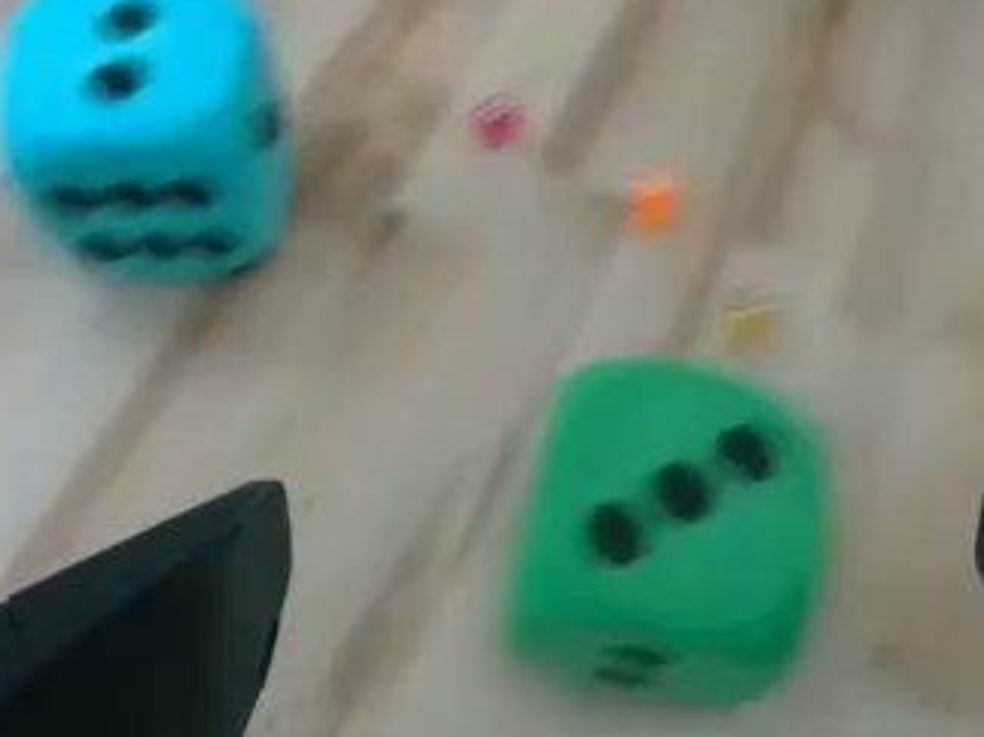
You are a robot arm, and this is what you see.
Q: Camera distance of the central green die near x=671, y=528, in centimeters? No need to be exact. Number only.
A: 25
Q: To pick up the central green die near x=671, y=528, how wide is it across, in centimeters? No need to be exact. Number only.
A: 8
